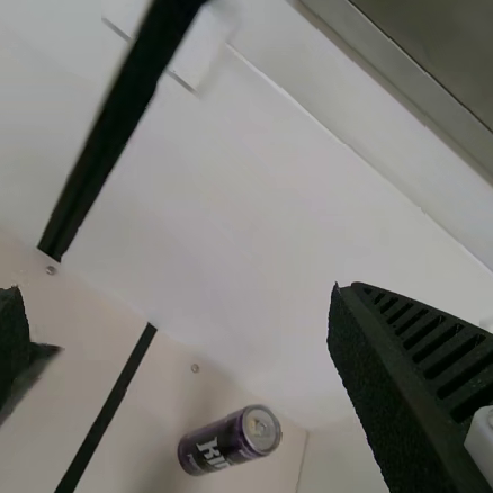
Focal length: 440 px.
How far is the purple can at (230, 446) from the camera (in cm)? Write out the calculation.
True size ≈ 5.1 cm
Opposite edges: (222, 420), (236, 464)
Size in the image = √((236 − 222)² + (464 − 420)²) = 46 px
Distance = focal length × true size ÷ size in the image = 440 × 5.1 ÷ 46 = 48.8 cm
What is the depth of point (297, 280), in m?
0.520
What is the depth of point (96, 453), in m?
0.537
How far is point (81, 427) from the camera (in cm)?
54.3
